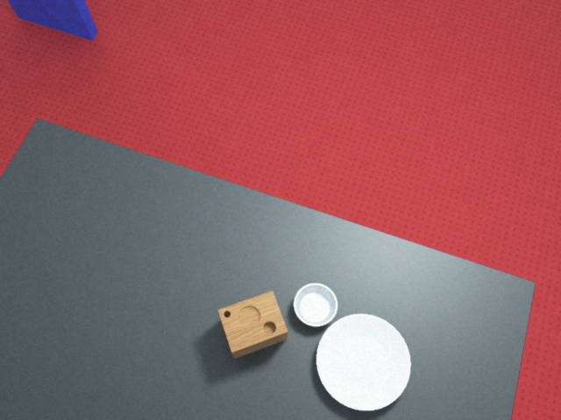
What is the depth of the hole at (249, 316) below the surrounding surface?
about 0.4 centimeters
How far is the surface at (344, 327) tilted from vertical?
about 57 degrees
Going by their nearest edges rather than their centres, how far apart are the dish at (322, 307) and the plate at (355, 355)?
about 0.7 centimeters
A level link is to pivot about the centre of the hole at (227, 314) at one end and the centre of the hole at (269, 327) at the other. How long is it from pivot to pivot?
about 7.8 centimeters
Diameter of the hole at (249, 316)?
about 3.9 centimeters
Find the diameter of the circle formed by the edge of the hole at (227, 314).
about 1.2 centimeters
